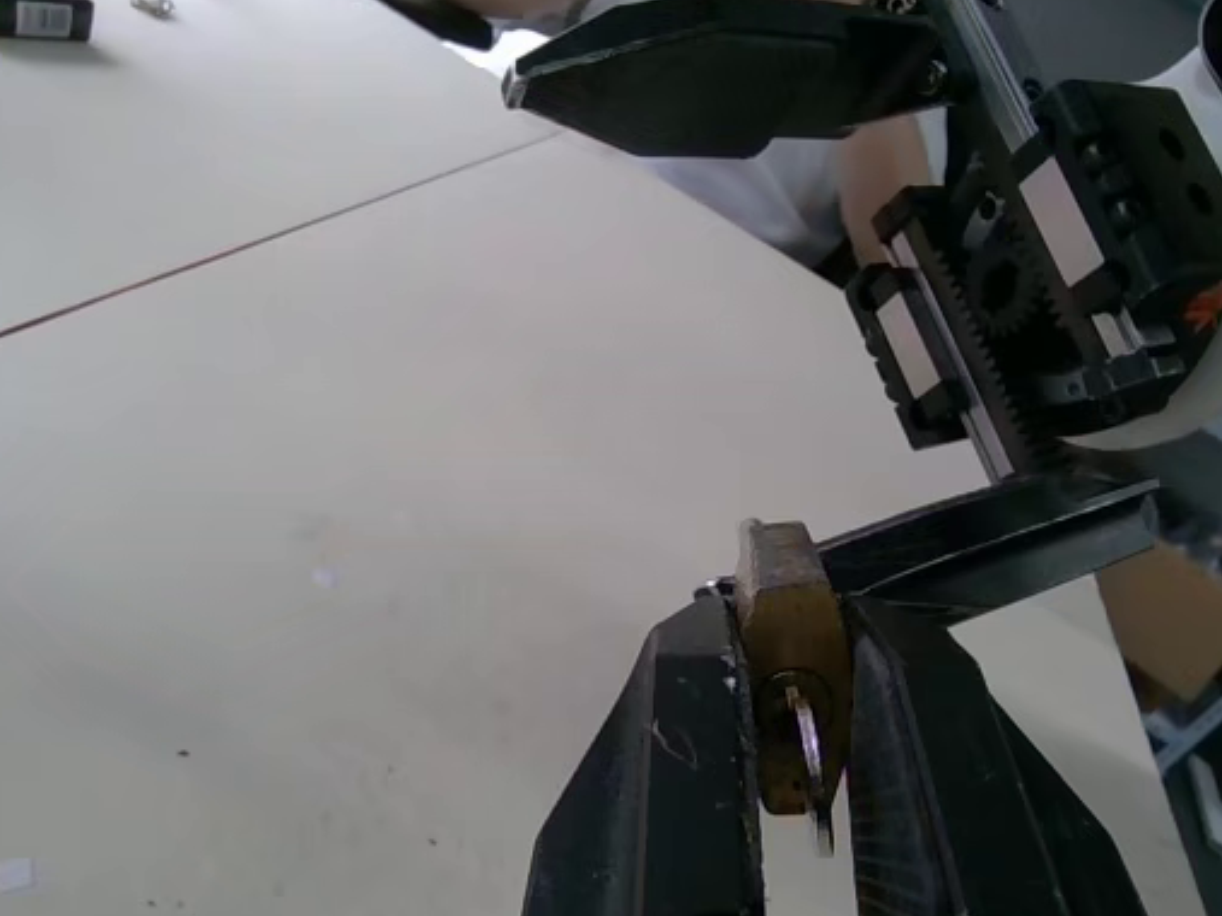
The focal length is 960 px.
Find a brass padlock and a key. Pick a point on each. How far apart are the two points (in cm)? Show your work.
Brass padlock: at (782, 661), depth ≈ 9.3 cm
Key: at (813, 746), depth ≈ 8.8 cm
Gap across the image ≈ 0.8 cm
Depth gap = 9.3 - 8.8 = 0.5 cm
Total distance = sqrt(gap across the image^2 + depth gap^2) = sqrt(0.8^2 + 0.5^2) = 0.9 cm
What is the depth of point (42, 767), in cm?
16.4
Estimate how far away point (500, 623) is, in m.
0.25
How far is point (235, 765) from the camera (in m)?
0.18
